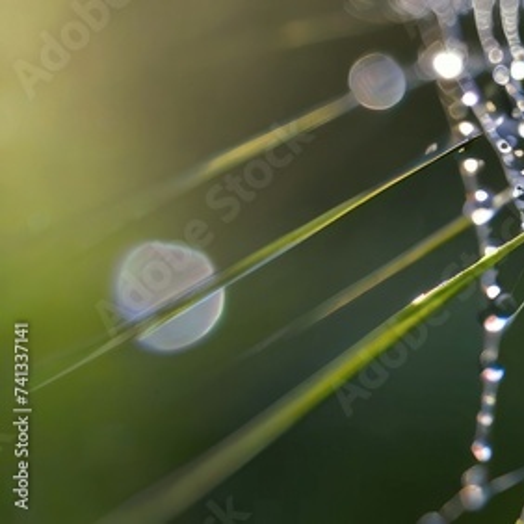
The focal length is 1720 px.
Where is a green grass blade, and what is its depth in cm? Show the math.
Position in the image: (246, 266)
Edges: (34, 389), (476, 136)
Size in the image = sqrt((476 - 34)**2 + (389 - 136)**2) = 509 px
Real size ~ 2.1 cm
Depth = focal length * real size / size in the image = 1720 * 2.1 / 509 = 7.1 cm
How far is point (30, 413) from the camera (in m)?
0.10
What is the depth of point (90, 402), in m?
0.10
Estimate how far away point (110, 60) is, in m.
0.11
